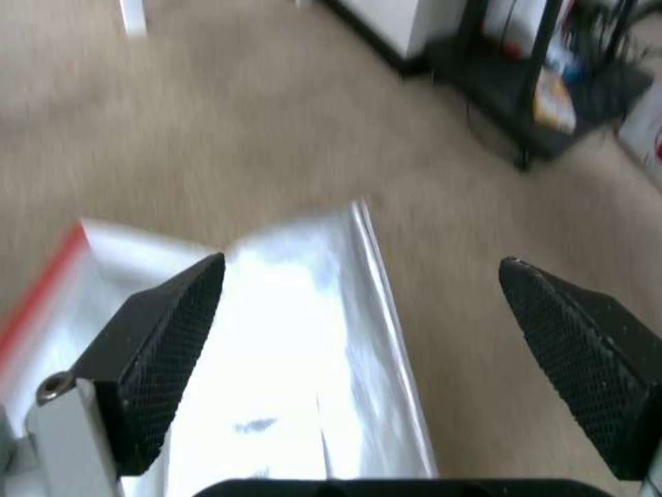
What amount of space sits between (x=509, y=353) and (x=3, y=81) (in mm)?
1061

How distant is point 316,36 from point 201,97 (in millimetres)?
376

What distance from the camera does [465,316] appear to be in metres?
0.56

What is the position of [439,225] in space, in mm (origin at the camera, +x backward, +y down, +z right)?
(-664, -40, 213)

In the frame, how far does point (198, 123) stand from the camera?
70.4 cm

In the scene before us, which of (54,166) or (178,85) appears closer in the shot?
(54,166)

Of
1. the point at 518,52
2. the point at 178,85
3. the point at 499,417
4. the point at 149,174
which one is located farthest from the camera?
the point at 518,52

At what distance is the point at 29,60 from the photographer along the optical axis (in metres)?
0.74

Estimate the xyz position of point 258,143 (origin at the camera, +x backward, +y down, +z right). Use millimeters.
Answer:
(-705, -172, -156)

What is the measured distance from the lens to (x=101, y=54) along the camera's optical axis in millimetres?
782

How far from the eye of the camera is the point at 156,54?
2.639 ft

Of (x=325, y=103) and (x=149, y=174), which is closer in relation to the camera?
(x=149, y=174)

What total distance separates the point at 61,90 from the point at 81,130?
0.400 feet

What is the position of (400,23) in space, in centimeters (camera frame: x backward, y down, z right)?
(-92.2, -47.8, 18.8)

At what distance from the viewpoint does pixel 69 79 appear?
71.7cm

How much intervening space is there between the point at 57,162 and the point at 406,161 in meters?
0.68

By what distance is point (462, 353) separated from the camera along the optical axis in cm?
52.8

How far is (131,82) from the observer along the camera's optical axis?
73.9 centimetres

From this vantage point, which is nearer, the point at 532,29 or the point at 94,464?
the point at 94,464

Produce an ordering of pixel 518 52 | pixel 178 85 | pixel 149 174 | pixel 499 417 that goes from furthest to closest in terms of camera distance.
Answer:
pixel 518 52
pixel 178 85
pixel 149 174
pixel 499 417

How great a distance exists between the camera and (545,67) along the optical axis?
0.88m

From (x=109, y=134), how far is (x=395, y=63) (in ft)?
2.33

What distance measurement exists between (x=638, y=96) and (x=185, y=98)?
1.19 metres
